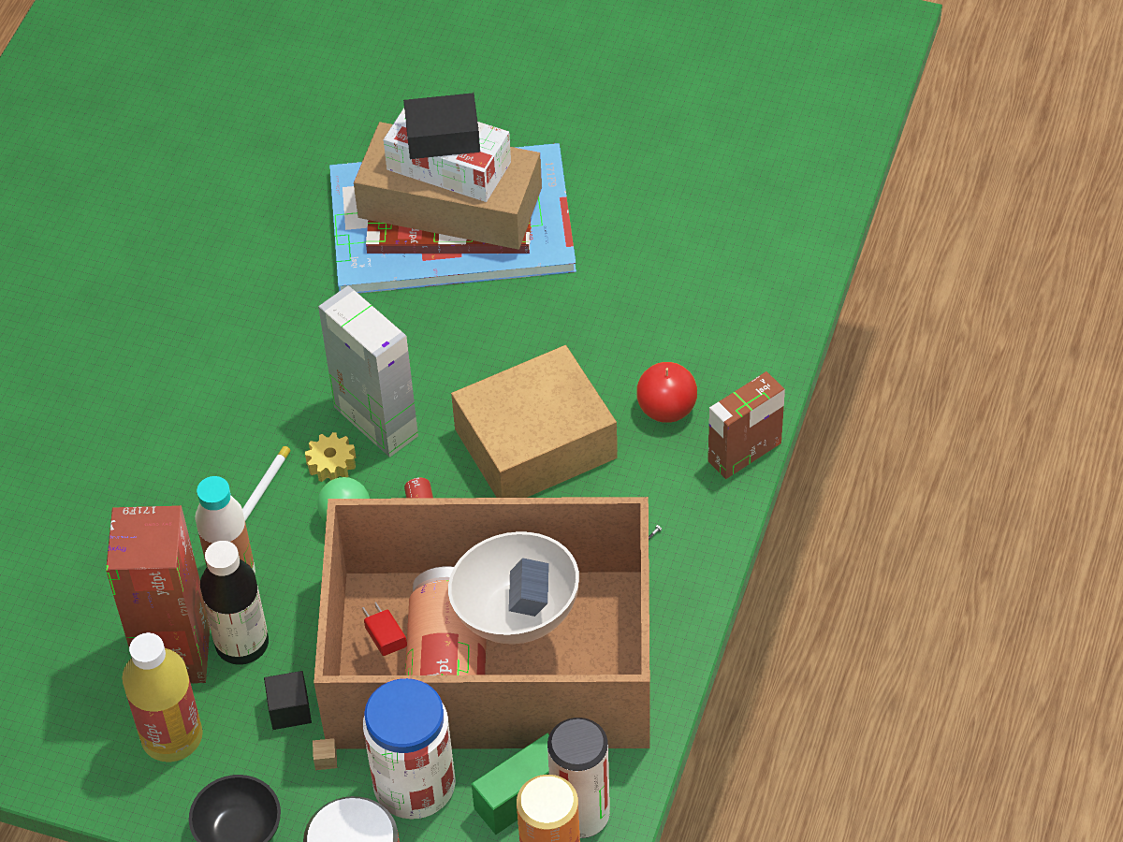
Query: Can you estimate how far the surface at x=182, y=408 is from the block at x=529, y=587? [m]
Result: 0.5 m
Query: For this image, determine the depth of the can at x=583, y=769. [m]
Result: 2.3 m
Query: What's the depth to the block at x=529, y=587? [m]
Result: 2.5 m
Query: Where along the depth axis is the bottle at x=233, y=605, counting from the camera? [m]
Result: 2.5 m
Query: depth of the box at x=369, y=370
[m]
Result: 2.6 m
Query: distance camera the surface at x=147, y=559
[m]
Result: 2.4 m
